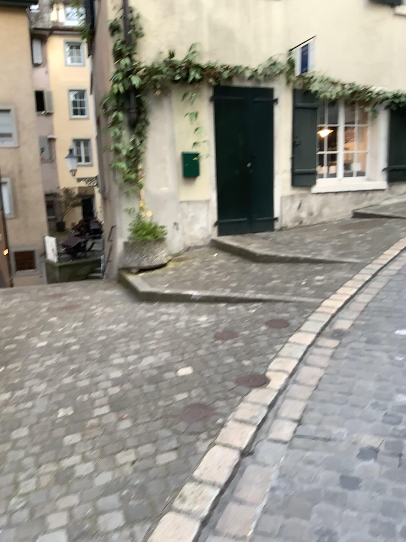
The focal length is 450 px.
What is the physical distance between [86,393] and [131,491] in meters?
1.00

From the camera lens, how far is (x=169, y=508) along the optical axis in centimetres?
183

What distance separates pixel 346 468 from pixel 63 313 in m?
3.58

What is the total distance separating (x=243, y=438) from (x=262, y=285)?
2685 mm

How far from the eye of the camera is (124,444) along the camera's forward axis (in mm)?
2271

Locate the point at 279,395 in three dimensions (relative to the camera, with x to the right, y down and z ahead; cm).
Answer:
(44, 74, 266)

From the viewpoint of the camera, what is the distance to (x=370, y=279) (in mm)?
4598

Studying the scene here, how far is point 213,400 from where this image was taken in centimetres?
259

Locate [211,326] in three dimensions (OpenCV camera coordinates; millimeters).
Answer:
(65, 481, 3854)

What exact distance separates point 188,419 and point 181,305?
2.28m

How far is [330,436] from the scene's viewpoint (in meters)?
2.25

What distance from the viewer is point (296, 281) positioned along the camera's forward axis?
476 cm

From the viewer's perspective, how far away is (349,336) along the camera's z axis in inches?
134

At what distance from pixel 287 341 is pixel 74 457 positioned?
174 cm

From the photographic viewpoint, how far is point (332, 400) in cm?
257

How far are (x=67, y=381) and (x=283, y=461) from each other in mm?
1600

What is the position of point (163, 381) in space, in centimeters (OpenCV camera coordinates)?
(-26, 71, 290)

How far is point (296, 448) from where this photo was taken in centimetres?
218
